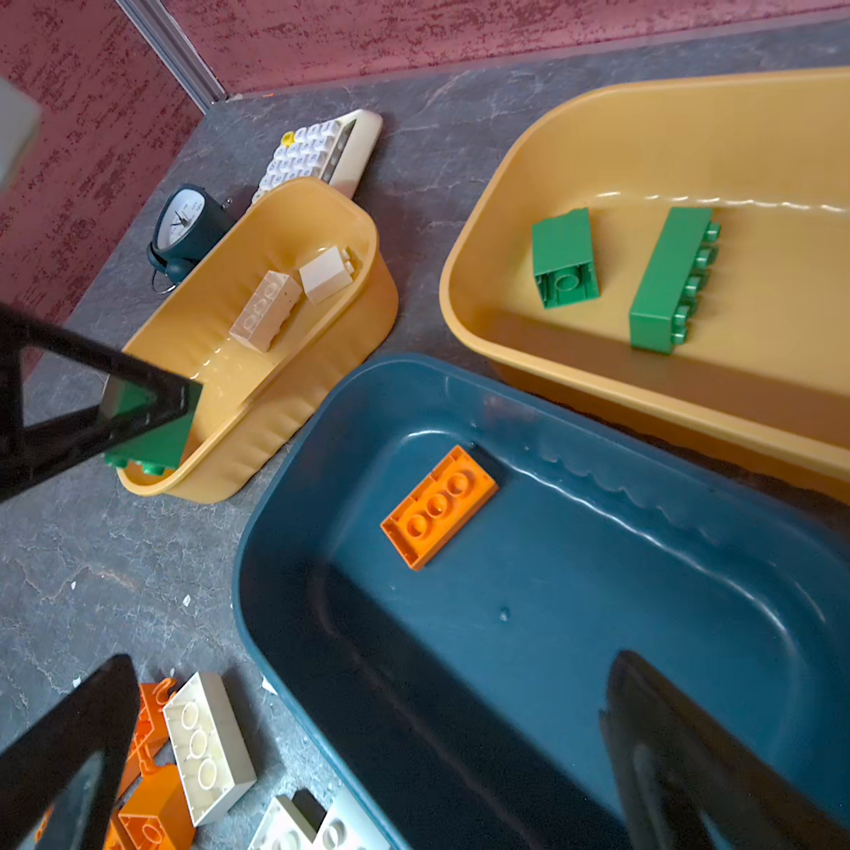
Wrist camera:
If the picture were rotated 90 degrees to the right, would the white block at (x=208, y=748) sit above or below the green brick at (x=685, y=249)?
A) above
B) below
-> A
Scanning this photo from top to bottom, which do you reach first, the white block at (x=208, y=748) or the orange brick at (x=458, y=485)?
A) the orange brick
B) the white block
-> A
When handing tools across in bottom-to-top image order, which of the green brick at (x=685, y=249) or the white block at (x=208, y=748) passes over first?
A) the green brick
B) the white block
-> B
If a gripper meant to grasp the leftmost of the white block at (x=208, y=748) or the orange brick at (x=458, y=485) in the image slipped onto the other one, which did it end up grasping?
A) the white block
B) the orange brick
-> B
